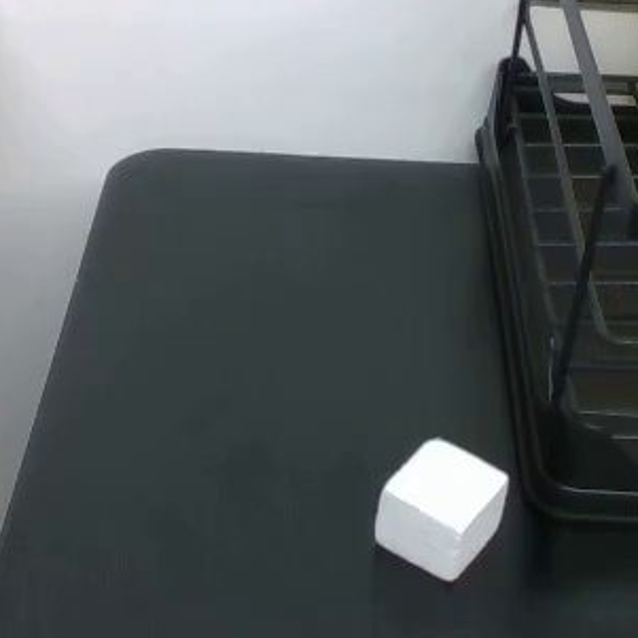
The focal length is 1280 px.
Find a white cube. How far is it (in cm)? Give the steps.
Location: (441, 507)
Endpoints: (411, 563), (470, 453)
Apparent span = √((470 - 411)² + (563 - 453)²) = 125 px
True span ≈ 4.6 cm
Distance from the camera = focal length · true span / apparent span = 1280 · 4.6 / 125 = 47.1 cm
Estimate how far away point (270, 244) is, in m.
0.64
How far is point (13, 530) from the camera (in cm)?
47.6
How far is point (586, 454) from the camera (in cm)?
48.3
